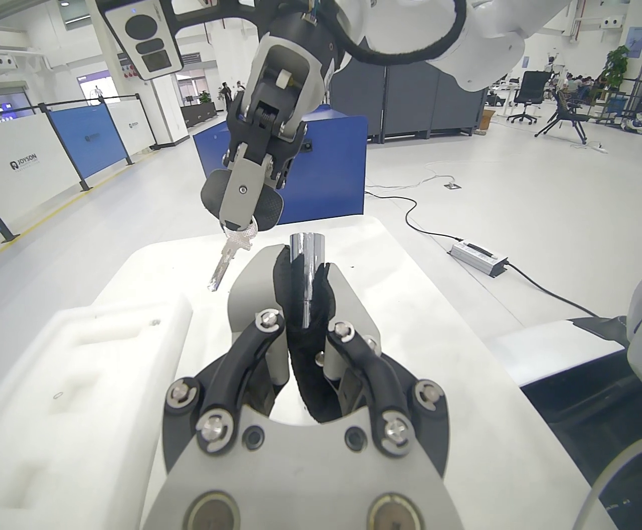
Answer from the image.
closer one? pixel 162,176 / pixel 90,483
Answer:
pixel 90,483
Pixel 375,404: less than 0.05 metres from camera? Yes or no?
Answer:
no
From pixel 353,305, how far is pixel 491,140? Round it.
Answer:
4.92 metres
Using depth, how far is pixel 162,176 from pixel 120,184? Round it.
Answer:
0.61 metres
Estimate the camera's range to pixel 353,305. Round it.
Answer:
0.10 metres
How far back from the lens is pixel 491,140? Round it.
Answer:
3.56 metres
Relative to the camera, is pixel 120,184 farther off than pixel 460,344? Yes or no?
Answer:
yes
